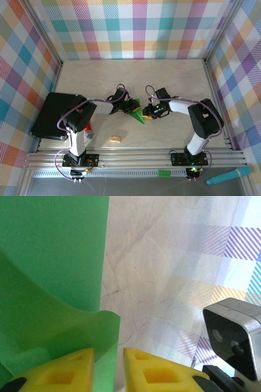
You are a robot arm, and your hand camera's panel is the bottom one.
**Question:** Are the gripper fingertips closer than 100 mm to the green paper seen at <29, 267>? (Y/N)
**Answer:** Y

